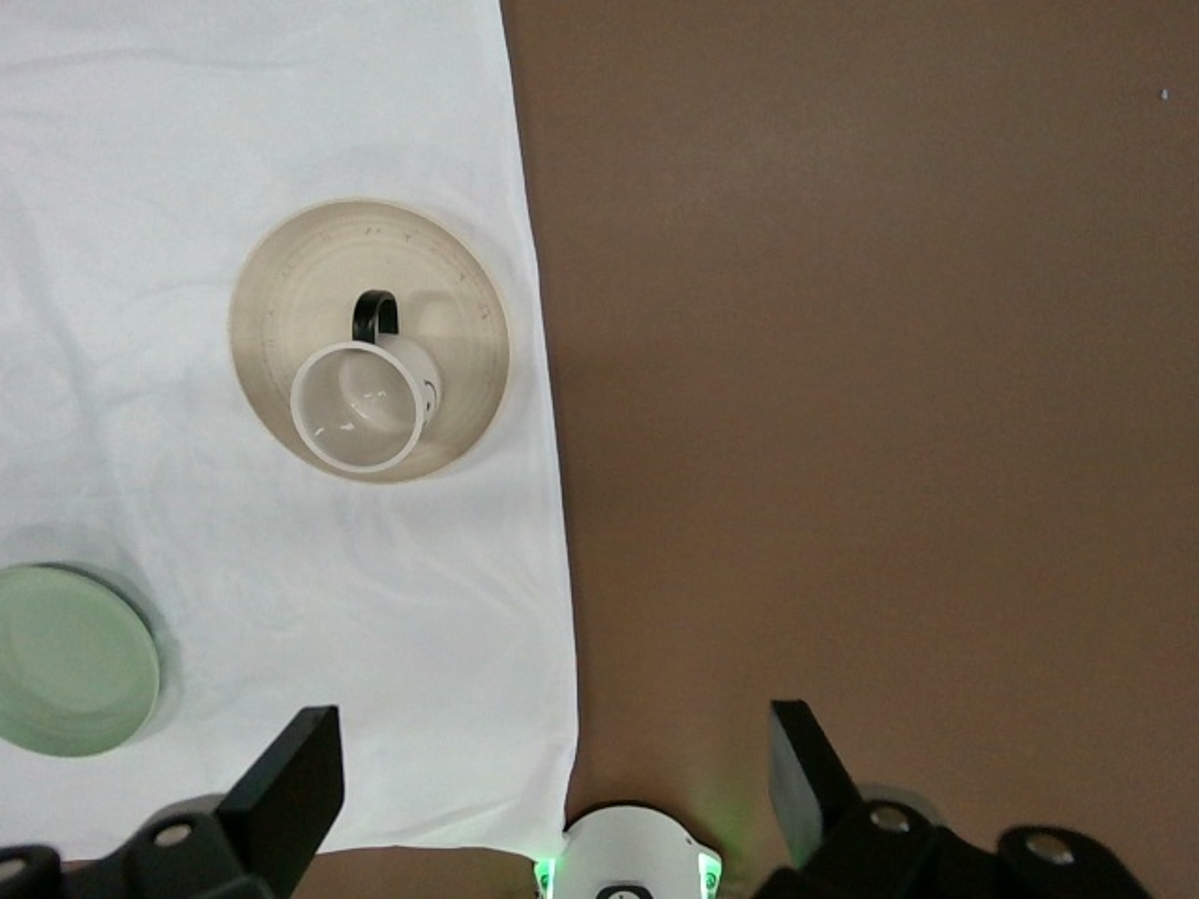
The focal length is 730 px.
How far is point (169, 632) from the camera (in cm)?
66.7
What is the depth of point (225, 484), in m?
0.63
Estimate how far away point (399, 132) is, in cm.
54.5
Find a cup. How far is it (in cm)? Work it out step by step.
Location: (364, 392)
Opposite edges: (317, 453), (414, 342)
Size in the image = sqrt((414 - 317)^2 + (453 - 342)^2) = 147 px
Actual size ≈ 11.3 cm
Distance from the camera = focal length * actual size / size in the image = 730 * 11.3 / 147 = 56.1 cm
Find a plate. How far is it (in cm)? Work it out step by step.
Location: (340, 251)
Opposite edges: (231, 341), (508, 341)
Size in the image = 508 - 231 = 277 px
Actual size ≈ 22.2 cm
Distance from the camera = focal length * actual size / size in the image = 730 * 22.2 / 277 = 58.5 cm
